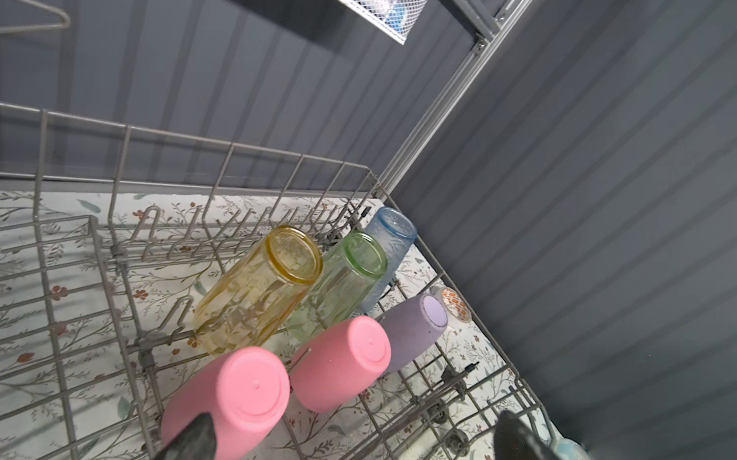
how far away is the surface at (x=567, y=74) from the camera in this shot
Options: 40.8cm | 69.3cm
69.3cm
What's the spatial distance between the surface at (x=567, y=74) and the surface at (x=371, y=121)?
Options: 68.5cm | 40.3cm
40.3cm
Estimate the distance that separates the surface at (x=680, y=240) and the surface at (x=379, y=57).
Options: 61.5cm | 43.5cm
61.5cm
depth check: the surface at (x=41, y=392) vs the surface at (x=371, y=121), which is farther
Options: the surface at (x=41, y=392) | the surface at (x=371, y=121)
the surface at (x=371, y=121)
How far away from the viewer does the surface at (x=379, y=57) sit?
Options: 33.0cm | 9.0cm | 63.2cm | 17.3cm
63.2cm
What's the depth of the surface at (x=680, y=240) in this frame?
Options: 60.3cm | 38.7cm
60.3cm
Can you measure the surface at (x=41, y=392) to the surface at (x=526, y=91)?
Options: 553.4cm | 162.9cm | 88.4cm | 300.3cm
88.4cm
